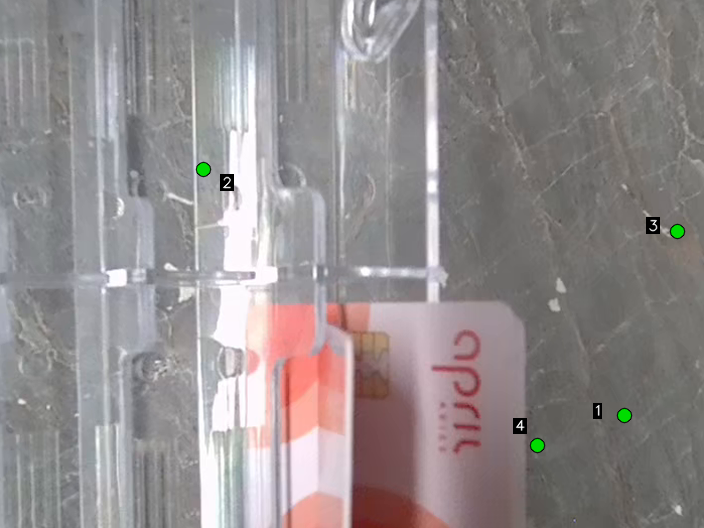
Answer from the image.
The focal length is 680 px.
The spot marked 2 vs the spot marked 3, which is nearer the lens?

the spot marked 2

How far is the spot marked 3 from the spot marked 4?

0.108 m

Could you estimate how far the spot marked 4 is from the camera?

0.253 m

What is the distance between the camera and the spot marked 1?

0.272 m

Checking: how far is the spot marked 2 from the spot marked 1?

0.189 m

